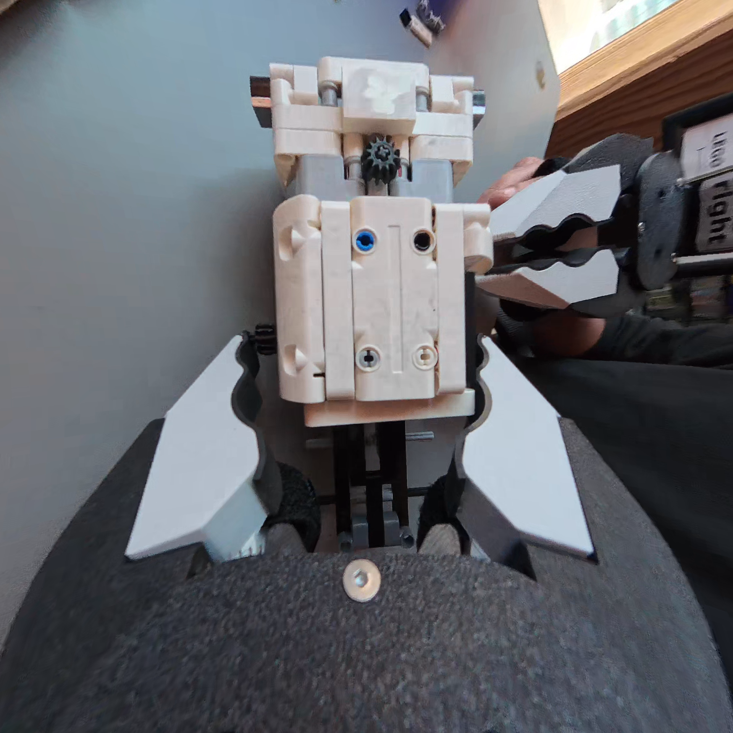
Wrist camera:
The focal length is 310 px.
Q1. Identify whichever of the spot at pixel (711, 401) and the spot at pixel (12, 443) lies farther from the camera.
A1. The spot at pixel (711, 401) is deeper.

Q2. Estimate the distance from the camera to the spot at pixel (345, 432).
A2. It's 13.5 cm away.

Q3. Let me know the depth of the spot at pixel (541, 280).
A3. The spot at pixel (541, 280) sits about 14.7 cm away.

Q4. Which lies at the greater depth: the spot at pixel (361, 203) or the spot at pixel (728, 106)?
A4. The farther one is the spot at pixel (728, 106).

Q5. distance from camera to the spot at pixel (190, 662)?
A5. About 4.1 cm.

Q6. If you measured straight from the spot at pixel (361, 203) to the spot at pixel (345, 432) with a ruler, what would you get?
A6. About 8.9 cm apart.

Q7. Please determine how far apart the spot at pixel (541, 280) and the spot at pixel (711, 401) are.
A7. About 22.2 cm, straight-line.

